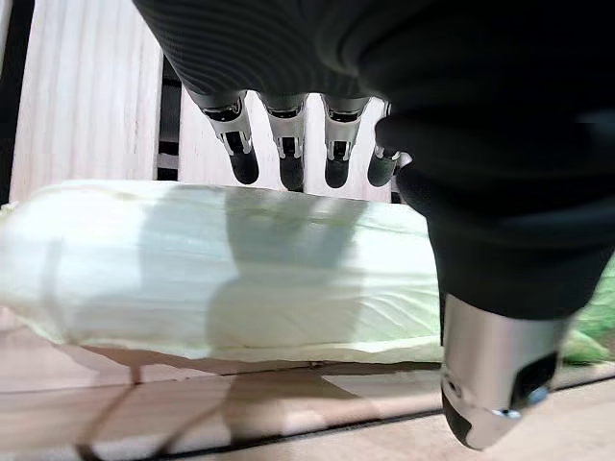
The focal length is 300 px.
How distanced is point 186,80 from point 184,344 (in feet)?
0.27

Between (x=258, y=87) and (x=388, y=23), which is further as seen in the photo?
(x=258, y=87)

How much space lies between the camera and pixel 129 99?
16.1 cm

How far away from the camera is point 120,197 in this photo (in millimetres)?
96

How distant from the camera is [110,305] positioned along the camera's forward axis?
89 mm

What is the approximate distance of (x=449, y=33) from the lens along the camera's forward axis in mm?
42

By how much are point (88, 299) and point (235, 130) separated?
0.311 feet

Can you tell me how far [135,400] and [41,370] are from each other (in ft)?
0.12

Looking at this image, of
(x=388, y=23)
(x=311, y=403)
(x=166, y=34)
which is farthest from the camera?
(x=311, y=403)

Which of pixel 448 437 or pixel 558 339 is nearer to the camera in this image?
pixel 558 339

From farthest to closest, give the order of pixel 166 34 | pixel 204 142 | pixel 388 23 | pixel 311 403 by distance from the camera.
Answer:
pixel 204 142 > pixel 311 403 > pixel 166 34 > pixel 388 23

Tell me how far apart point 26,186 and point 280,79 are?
0.467 ft

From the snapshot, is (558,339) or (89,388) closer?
(558,339)

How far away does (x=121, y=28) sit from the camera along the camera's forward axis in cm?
16.1

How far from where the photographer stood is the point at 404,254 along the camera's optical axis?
4.27 inches

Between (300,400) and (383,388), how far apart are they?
0.03 meters

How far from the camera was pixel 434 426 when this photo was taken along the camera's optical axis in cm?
9.6

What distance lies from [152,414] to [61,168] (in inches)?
5.25

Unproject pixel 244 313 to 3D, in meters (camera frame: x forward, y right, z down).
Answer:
(0.096, -0.022, 0.021)

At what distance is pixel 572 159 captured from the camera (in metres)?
0.04

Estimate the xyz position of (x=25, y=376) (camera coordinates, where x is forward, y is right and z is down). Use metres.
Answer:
(0.100, -0.096, 0.042)

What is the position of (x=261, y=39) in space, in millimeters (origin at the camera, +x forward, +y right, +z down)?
(71, -12, -49)

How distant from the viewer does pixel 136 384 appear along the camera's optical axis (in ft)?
0.34
